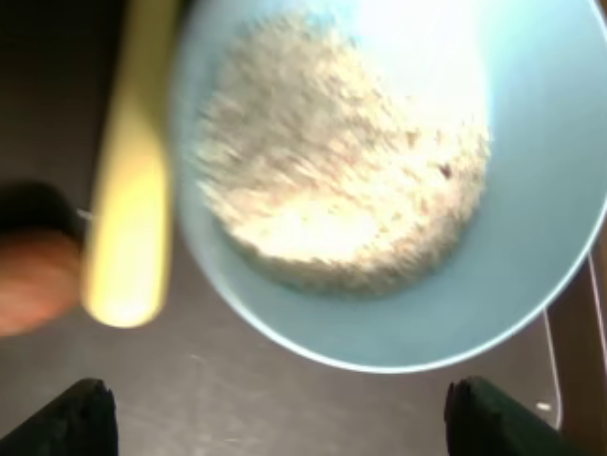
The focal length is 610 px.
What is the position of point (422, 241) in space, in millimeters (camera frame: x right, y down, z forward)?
(37, 4, 192)

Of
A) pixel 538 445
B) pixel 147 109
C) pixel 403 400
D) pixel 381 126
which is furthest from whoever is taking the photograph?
pixel 403 400

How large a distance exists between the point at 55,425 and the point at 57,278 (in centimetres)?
8.6

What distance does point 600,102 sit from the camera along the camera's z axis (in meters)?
0.163

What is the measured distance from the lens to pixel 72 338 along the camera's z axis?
0.181m

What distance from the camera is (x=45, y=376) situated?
18.0cm

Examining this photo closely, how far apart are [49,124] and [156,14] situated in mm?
44

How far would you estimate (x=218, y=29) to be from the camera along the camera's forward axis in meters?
0.158

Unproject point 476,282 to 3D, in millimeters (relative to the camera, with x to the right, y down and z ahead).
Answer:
(49, 15, 178)

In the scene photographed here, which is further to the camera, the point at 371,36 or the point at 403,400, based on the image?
the point at 403,400

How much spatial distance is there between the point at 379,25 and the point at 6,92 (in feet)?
0.357

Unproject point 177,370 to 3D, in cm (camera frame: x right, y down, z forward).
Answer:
(-4.0, 4.4, 19.1)

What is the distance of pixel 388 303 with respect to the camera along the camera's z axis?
179mm

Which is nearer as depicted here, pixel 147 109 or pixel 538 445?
pixel 538 445

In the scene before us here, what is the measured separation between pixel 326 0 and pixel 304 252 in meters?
0.073

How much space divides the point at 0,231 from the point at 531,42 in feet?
0.519

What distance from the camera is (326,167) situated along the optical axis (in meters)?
0.180

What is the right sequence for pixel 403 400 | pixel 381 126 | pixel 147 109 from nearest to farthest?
pixel 147 109
pixel 381 126
pixel 403 400

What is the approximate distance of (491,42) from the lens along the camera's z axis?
0.176 meters

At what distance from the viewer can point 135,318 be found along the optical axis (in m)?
0.178

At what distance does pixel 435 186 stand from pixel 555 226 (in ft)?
0.123

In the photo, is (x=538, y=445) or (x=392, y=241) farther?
(x=392, y=241)

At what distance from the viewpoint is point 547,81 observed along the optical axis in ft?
0.563
